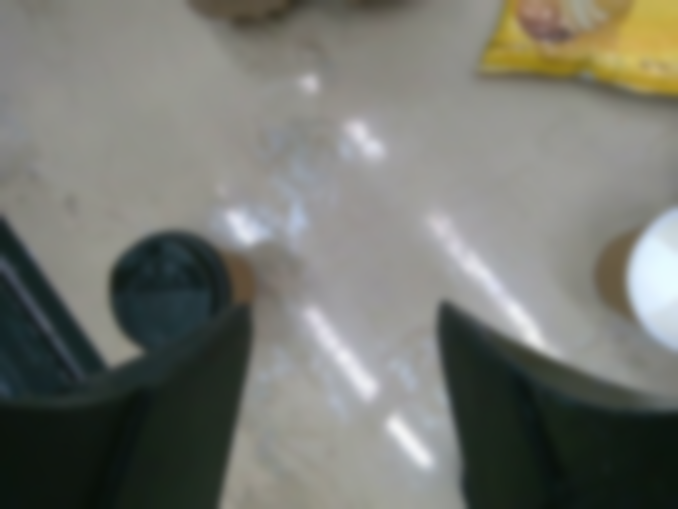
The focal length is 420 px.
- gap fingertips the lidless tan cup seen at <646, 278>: 27.4 cm.
